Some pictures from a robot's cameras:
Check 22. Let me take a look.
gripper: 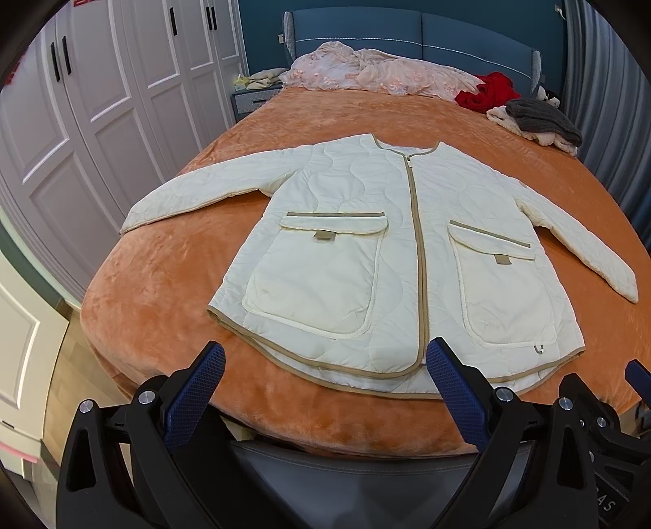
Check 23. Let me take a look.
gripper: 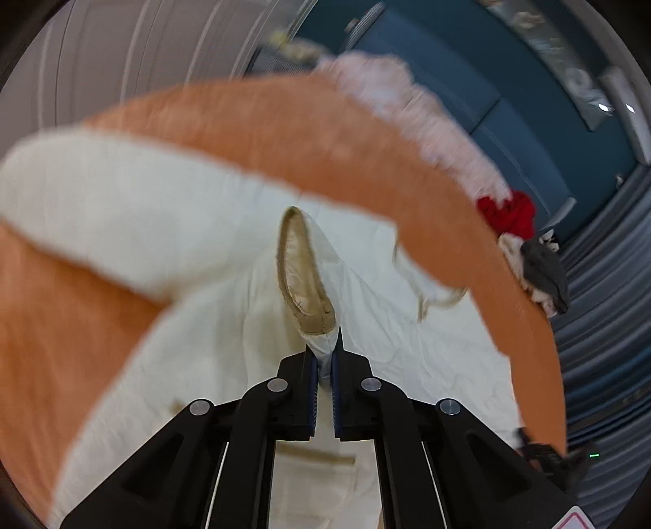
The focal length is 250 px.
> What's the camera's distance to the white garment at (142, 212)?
7.1 inches.
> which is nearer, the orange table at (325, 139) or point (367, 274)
Point (367, 274).
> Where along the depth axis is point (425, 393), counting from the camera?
9.9 inches.
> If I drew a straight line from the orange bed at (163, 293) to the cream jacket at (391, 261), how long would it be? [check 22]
13.2 inches.
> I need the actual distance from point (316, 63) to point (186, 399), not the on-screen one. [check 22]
64.7 inches.
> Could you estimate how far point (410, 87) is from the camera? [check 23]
36.5 inches.
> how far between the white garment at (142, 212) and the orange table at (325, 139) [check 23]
17.8 inches.
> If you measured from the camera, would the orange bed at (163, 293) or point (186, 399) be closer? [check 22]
Point (186, 399).
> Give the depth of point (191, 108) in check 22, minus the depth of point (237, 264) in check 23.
36.8 inches.
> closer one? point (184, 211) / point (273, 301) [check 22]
Point (273, 301).
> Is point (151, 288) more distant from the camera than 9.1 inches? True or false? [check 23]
False.
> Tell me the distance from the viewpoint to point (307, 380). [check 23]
3.2 inches.
